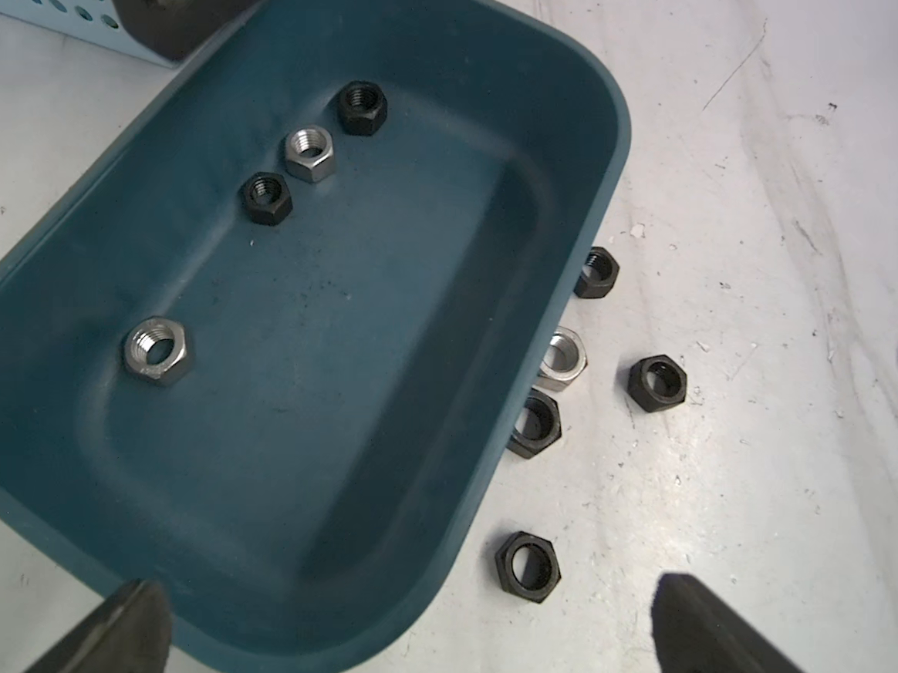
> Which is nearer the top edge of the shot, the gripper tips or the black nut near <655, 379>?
the black nut near <655, 379>
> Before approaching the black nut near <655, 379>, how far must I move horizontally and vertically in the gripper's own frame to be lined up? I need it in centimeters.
right 11.8; down 4.4
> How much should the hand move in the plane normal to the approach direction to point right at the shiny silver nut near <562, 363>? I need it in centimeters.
right 7.7; down 3.8
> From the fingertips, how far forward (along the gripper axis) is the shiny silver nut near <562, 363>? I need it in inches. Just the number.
5.1
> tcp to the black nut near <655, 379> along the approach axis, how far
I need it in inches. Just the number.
5.0
